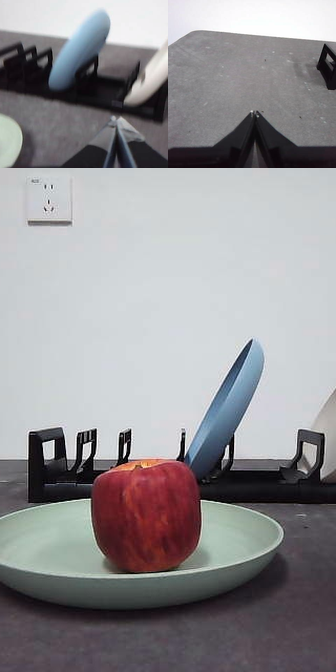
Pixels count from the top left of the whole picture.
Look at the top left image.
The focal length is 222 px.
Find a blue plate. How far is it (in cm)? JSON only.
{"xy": [81, 50], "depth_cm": 36.9}
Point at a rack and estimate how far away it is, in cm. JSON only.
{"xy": [19, 72], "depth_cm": 52.1}
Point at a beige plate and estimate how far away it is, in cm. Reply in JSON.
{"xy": [162, 65], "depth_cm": 30.3}
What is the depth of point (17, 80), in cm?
50.7
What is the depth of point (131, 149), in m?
0.093
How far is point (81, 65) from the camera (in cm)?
41.8
